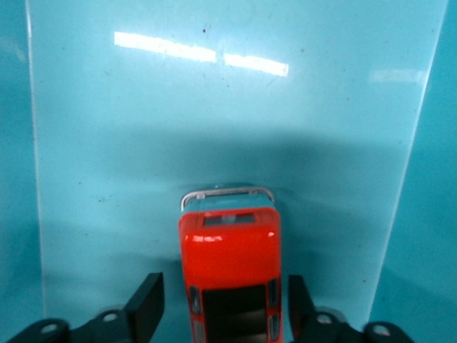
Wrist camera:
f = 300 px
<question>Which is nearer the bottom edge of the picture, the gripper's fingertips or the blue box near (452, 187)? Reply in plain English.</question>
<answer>The gripper's fingertips are nearer the bottom of the picture than the blue box near (452, 187).</answer>
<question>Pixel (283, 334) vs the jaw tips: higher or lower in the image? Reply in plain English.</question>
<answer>In the image, pixel (283, 334) appears lower than the jaw tips.</answer>
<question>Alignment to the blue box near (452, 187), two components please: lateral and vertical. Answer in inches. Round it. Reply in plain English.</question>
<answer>Aligning the claw with the blue box near (452, 187) in the tool frame takes 4in right and 2in up.</answer>
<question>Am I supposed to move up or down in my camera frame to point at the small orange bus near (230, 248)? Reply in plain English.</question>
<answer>To aim directly at the small orange bus near (230, 248), the end effector must shift, in its own camera frame, up.</answer>
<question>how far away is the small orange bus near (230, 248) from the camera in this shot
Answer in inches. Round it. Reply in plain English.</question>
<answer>From the lens, the small orange bus near (230, 248) is about 5in away.</answer>
